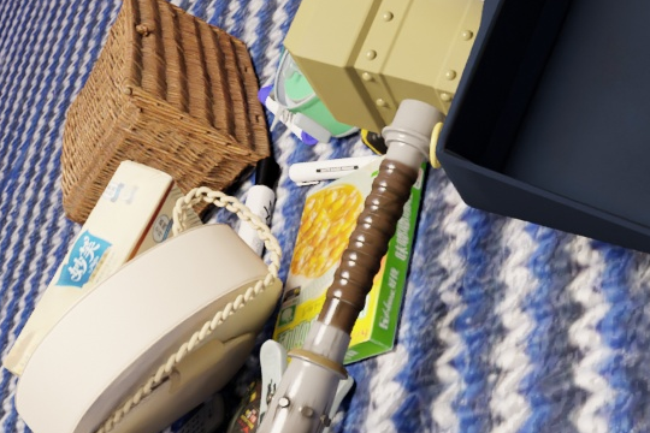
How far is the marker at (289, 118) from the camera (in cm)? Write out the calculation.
Edges: (260, 89), (316, 144)
Real size parallel to the image plane ≈ 7.6 cm
Size in the image = √((316 − 260)² + (144 − 89)²) = 78 px
Focal length ≈ 1100 px
Distance from the camera = focal length × real size / size in the image = 1100 × 7.6 / 78 = 107.2 cm
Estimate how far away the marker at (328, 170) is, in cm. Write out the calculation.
Edges: (287, 171), (381, 160)
Real size parallel to the image plane ≈ 8.1 cm
Size in the image = √((381 − 287)² + (171 − 160)²) = 95 px
Distance from the camera = focal length × real size / size in the image = 1100 × 8.1 / 95 = 93.8 cm
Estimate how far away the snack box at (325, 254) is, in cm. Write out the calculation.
Edges: (421, 174), (384, 353)
Real size parallel to the image plane ≈ 14.2 cm
Size in the image = √((421 − 384)² + (353 − 174)²) = 183 px
Distance from the camera = focal length × real size / size in the image = 1100 × 14.2 / 183 = 85.4 cm
